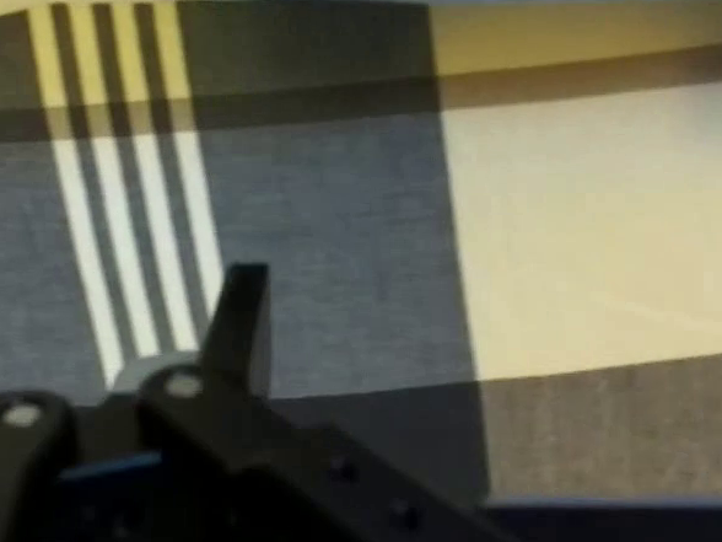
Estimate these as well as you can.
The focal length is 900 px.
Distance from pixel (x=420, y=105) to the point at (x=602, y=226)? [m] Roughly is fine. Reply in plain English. ~0.06 m
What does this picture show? It shows a close view of a checked cloth with part of a dark gripper in front of it.
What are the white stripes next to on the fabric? The white stripes are next to a wide dark grey area of the fabric.
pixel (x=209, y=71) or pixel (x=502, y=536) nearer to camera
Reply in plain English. Looks like pixel (x=502, y=536).
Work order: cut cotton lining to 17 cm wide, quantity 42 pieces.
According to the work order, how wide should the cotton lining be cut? 17 cm wide
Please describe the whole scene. A fabric with large dark grey, cream and brown checks fills most of the view, with four narrow pale stripes on the left. A black mechanical gripper reaches in from the lower left and covers part of the cloth. Nothing is clearly being held.
